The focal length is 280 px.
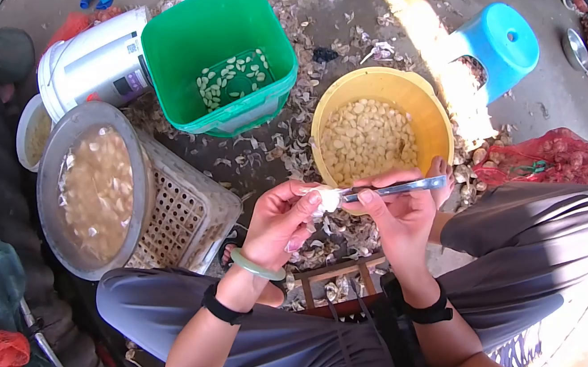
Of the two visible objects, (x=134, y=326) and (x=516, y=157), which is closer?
(x=134, y=326)

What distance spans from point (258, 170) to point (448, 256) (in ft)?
2.287

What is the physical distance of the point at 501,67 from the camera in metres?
0.600

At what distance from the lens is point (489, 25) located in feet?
1.887

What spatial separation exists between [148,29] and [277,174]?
1.776 ft

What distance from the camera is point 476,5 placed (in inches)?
35.38

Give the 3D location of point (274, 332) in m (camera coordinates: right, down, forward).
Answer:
(-0.035, 0.264, 0.436)

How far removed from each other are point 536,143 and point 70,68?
1.362m

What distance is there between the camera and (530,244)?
264 mm

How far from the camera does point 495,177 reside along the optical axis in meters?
0.683

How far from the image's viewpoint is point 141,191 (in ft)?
1.388

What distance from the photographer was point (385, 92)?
727mm

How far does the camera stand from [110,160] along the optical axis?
50.7 cm

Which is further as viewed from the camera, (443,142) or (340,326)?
(443,142)

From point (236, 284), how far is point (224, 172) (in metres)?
0.570

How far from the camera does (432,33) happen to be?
2.781 ft

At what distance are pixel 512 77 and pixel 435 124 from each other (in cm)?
33.4

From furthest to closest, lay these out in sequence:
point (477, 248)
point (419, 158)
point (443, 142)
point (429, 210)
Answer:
point (419, 158) → point (443, 142) → point (477, 248) → point (429, 210)

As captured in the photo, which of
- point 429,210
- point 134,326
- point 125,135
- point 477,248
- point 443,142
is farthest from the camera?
point 443,142

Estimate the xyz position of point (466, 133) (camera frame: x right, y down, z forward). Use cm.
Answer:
(60.7, -17.3, 81.8)

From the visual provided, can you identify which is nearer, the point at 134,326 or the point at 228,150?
the point at 134,326

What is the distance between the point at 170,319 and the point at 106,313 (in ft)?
0.415

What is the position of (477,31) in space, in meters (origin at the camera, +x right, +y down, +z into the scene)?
(0.561, -0.467, 0.605)
